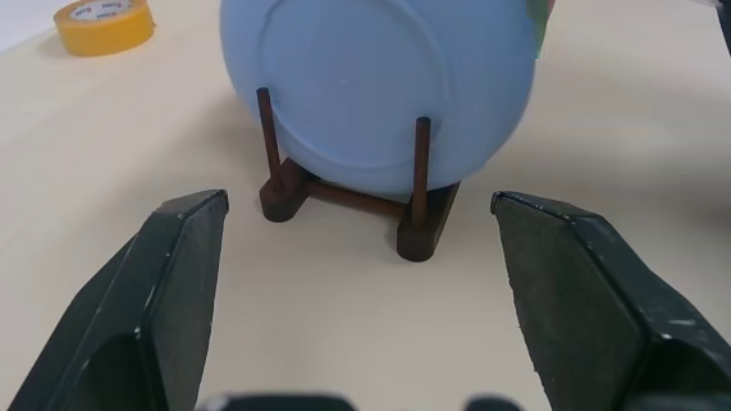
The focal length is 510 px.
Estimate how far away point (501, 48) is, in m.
0.223
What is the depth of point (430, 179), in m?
0.275
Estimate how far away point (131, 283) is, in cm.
6.5
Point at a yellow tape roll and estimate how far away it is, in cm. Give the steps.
Position in the image: (104, 23)
Edge pixels: (60, 35), (150, 13)
Size in the image = sqrt((150 - 60)^2 + (35 - 13)^2) = 93 px
Actual size: about 9.9 cm
Distance from the camera = focal length * actual size / size in the image = 510 * 9.9 / 93 = 54.3 cm
